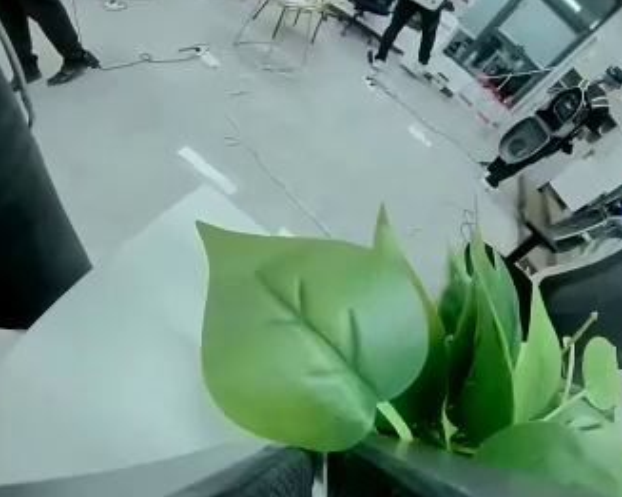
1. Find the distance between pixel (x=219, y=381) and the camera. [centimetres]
7.9
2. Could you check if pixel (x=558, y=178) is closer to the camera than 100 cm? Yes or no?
no
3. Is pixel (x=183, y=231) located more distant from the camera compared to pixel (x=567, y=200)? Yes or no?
no
